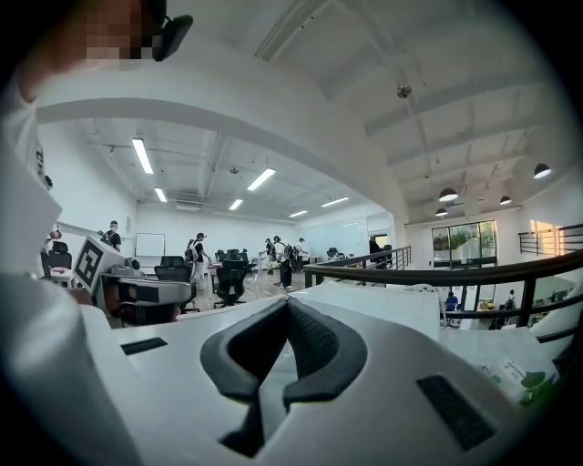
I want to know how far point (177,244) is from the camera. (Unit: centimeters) It's roughly 467.7 cm from the lens.
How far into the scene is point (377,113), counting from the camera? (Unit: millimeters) It's about 2013 mm away.
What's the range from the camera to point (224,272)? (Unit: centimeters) 194.9 cm or so.
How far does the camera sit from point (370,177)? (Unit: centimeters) I'd say 236.5 cm.
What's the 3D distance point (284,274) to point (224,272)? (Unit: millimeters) Roughly 1935 mm in a straight line.
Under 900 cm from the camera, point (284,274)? yes
